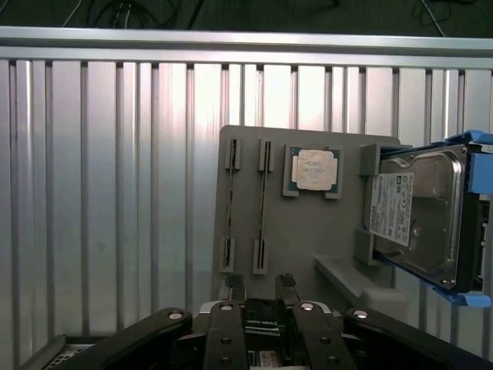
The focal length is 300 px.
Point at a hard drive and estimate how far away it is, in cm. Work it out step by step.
Location: (425, 221)
Endpoints: (424, 148), (424, 279)
Apparent size = 279 − 148 = 131 px
Physical size ≈ 10.2 cm
Distance = focal length × physical size / apparent size = 300 × 10.2 / 131 = 23.4 cm
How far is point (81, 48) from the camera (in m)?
0.339
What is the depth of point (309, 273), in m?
0.345
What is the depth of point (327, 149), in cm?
33.4
